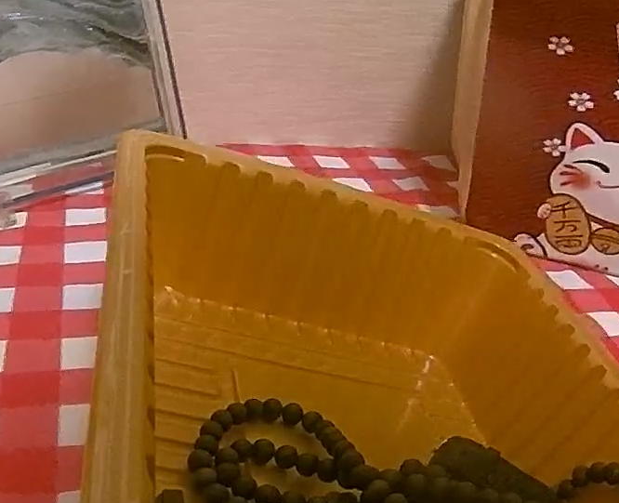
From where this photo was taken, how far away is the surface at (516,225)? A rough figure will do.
50 centimetres.
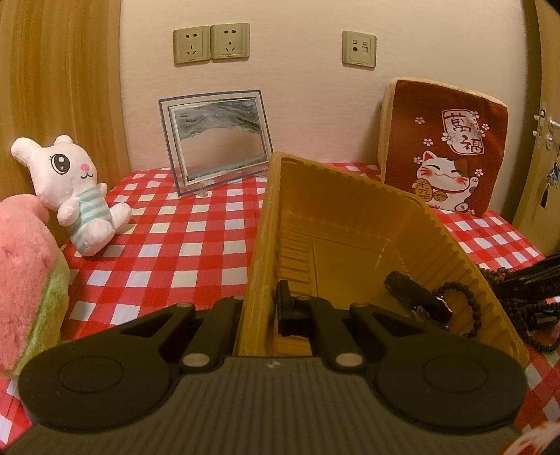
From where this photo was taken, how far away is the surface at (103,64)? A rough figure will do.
38 centimetres.
